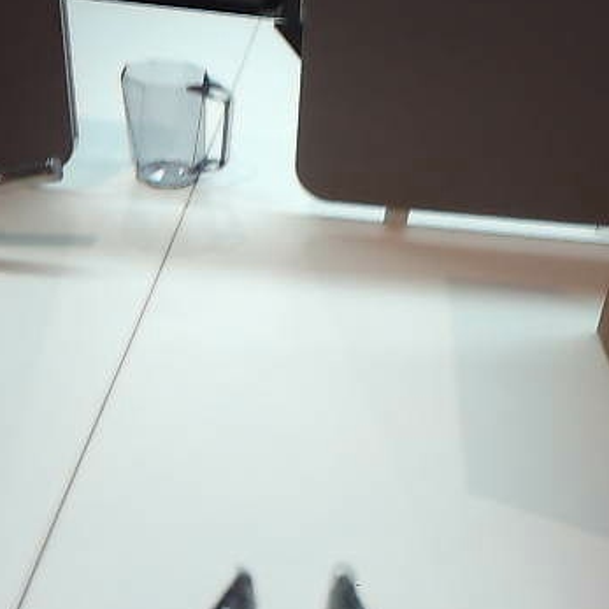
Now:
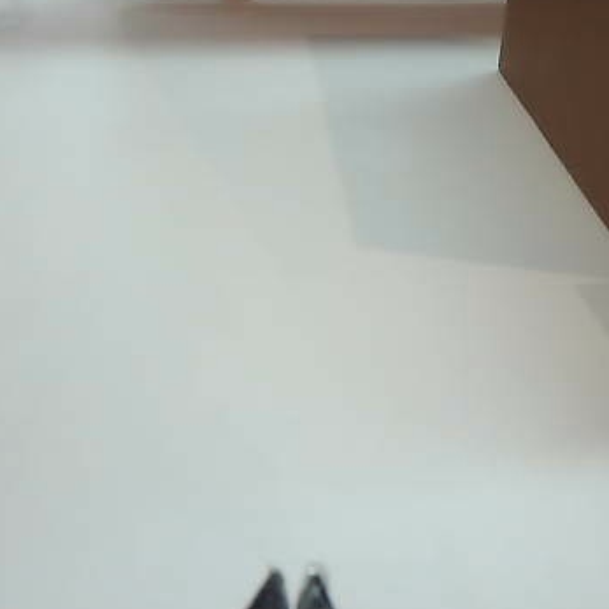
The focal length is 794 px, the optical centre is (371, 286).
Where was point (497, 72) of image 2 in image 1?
[595, 334]
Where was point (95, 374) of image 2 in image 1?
[276, 574]
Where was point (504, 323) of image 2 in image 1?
[568, 580]
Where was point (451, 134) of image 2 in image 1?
[551, 393]
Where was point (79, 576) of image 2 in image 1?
out of view
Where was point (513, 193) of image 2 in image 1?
[593, 459]
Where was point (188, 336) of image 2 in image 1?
[339, 552]
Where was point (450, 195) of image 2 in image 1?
[542, 453]
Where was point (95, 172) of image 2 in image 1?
[282, 395]
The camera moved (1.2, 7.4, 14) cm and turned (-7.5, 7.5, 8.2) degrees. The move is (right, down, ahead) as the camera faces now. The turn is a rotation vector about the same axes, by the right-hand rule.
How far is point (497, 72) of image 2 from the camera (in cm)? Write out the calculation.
Match in image 1: (595, 334)
Lens distortion: small
Corrected for the turn = (595, 334) rotated by (7.5, -7.5, -8.2) degrees = (484, 206)
Shift in y = 206 - 72 = 134 px
Pixels from centre = 206 - 286 = -80 px
Depth = (focal length * move down - pixels from centre * move ahead) / shift = (794 * 7.4 - (-80) * 14) / 134 = (5875.6 - (-1120)) / 134 = 6995.6 / 134 = 52.2 cm
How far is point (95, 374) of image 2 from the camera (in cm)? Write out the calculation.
Match in image 1: (276, 574)
Lens distortion: small
Corrected for the turn = (276, 574) rotated by (7.5, -7.5, -8.2) degrees = (209, 484)
Shift in x = 209 - 95 = 114 px
Pixels from centre = 209 - 371 = -162 px
Depth = (focal length * move right - pixels from centre * move ahead) / shift = (794 * 1.2 - (-162) * 14) / 114 = (952.8 - (-2268)) / 114 = 3220.8 / 114 = 28.3 cm
